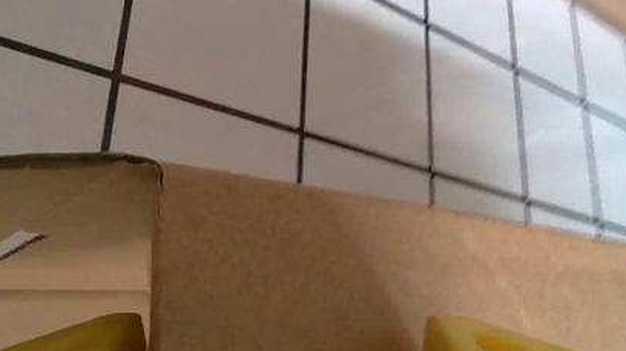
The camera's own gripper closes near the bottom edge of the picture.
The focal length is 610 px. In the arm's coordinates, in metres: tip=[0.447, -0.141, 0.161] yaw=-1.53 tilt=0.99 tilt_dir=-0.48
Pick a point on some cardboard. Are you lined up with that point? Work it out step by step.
Cardboard: at (293, 296)
Where the gripper would land if lowered vertically: (283, 343)
Gap right in the image ≈ -0.004 m
Gap up in the image ≈ 0.006 m
Image right, in the arm's axes = (cos(yaw), sin(yaw)) = (cos(-1.53), sin(-1.53)) = (0.041, -0.999)
Image up, in the arm's axes = (-sin(yaw), cos(yaw)) = (0.999, 0.041)
Move = gap right × image right + gap up × image up = -0.004 × (0.041, -0.999) + 0.006 × (0.999, 0.041) = (0.006, 0.004) m
Goal = tip + move = (0.447, -0.141) + (0.006, 0.004) = (0.453, -0.137) m
Distance to move = √(0.006² + 0.004²) = 0.007 m
Lined up (within 0.02 m)? 0.007 < 0.02, so yes
